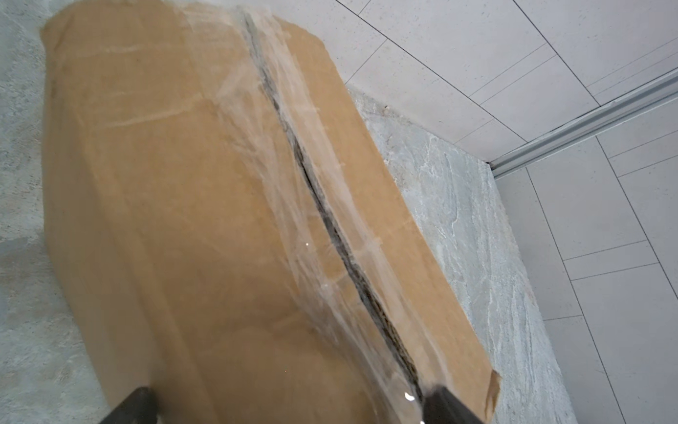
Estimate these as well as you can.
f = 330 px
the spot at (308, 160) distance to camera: 12 cm
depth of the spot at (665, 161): 65 cm
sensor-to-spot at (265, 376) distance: 9 cm
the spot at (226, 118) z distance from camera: 11 cm
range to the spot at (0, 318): 15 cm
